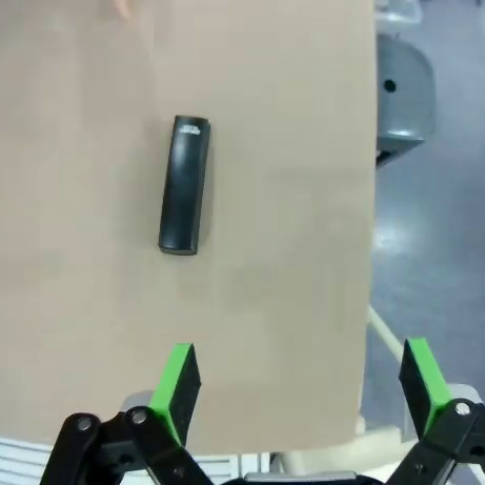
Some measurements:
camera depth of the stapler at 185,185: 0.285 m
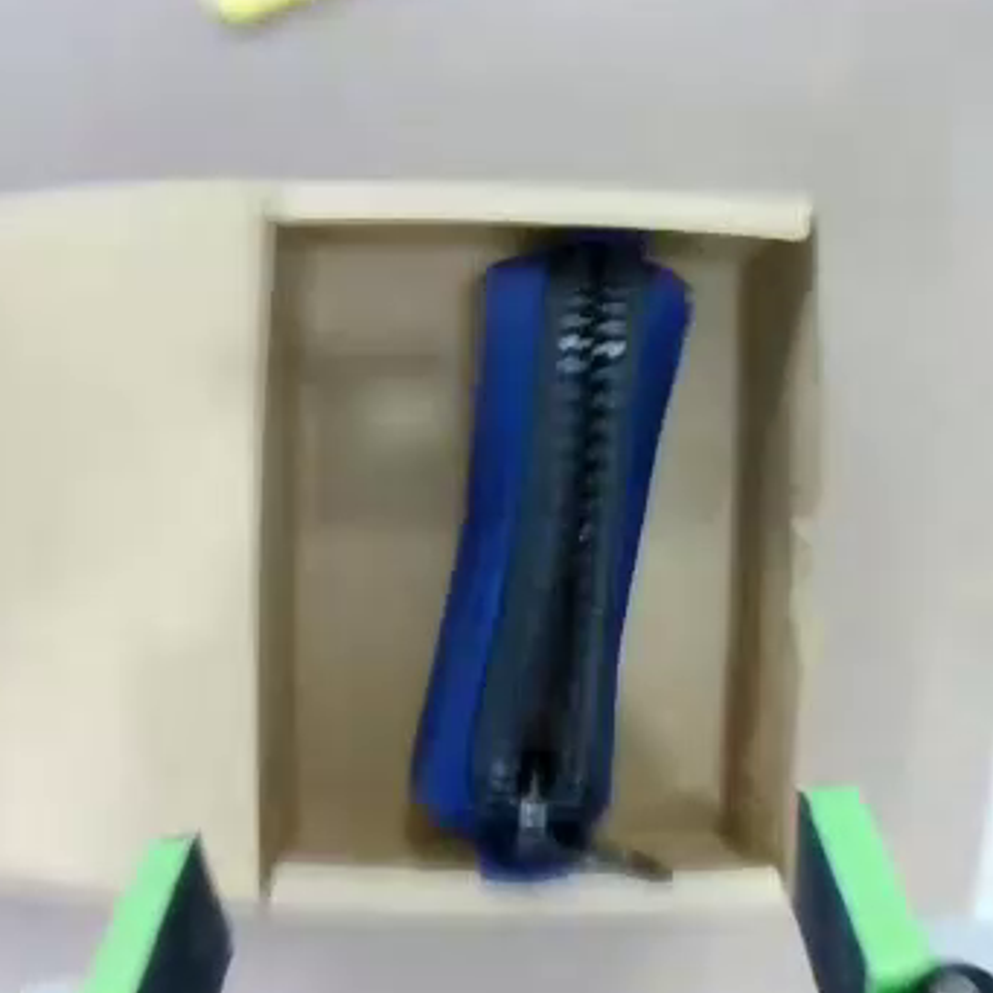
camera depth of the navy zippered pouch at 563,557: 0.322 m
